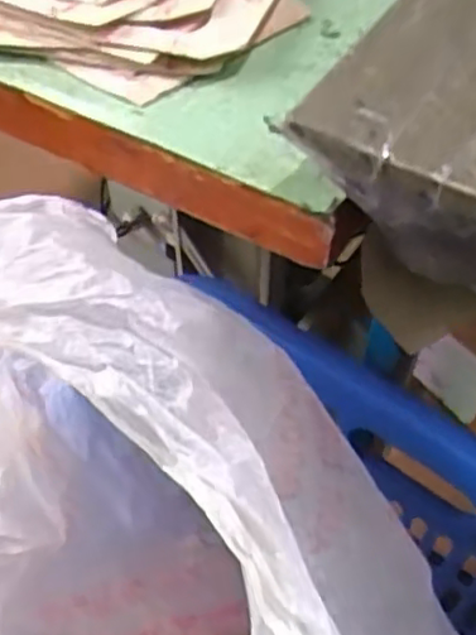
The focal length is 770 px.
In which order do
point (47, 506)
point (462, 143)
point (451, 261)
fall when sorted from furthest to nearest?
point (47, 506)
point (451, 261)
point (462, 143)

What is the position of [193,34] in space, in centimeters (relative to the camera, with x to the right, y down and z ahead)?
(-2.4, -14.9, 42.1)

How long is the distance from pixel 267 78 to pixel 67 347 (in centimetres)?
18.6

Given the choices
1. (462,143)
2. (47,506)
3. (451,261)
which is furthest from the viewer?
(47,506)

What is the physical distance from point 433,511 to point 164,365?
9.46 inches

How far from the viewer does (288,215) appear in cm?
36.4

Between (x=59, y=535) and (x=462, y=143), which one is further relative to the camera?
(x=59, y=535)

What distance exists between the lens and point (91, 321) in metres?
0.347

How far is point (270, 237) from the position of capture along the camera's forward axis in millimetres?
384

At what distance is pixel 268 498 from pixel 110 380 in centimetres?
8.7

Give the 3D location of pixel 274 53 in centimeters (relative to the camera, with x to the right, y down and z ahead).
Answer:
(2.0, -14.4, 43.6)

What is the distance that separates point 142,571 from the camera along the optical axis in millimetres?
486

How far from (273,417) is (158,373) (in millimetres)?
76

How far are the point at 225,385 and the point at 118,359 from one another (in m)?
0.063

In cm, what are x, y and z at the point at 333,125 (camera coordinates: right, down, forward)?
(3.9, -7.7, 31.9)

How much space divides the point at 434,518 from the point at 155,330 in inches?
9.98

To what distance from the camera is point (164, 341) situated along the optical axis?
349 mm

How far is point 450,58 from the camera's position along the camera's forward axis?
0.348 metres

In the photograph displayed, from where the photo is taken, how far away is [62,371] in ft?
1.087

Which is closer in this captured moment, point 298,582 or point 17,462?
point 298,582

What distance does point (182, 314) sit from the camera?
361 millimetres

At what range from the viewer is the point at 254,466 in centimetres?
33.9

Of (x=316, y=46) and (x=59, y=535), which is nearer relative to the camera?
(x=59, y=535)
